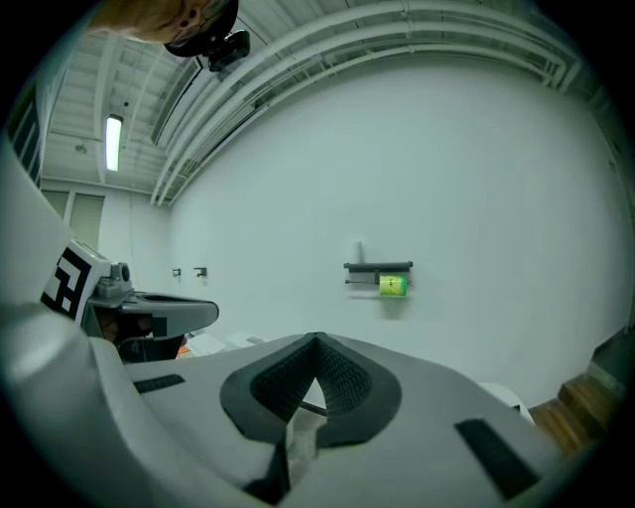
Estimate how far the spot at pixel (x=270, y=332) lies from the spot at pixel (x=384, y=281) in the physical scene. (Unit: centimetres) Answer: about 85.6 cm
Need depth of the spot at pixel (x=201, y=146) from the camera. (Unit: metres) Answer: about 1.371 m
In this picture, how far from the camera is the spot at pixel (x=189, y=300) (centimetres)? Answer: about 14.8 cm
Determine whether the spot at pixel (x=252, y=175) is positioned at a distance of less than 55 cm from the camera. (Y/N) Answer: N
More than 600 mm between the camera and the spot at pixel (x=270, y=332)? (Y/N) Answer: Y
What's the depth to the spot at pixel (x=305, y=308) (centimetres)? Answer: about 84.4 cm
